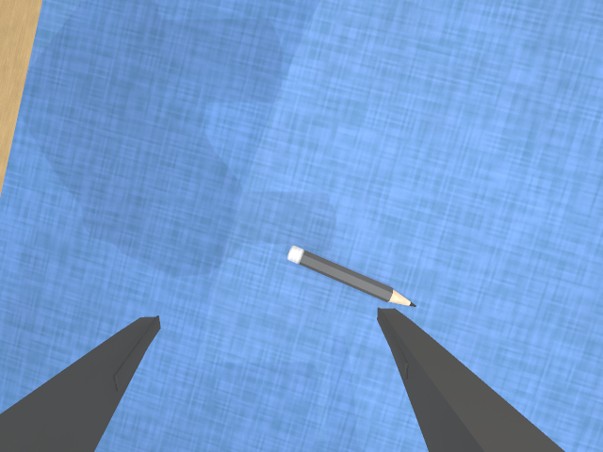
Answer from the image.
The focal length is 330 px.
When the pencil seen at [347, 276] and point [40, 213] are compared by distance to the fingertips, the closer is the pencil seen at [347, 276].
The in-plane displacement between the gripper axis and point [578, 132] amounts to 0.192 m right and 0.070 m up.
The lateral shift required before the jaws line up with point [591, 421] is 0.204 m right.
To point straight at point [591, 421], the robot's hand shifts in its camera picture down.
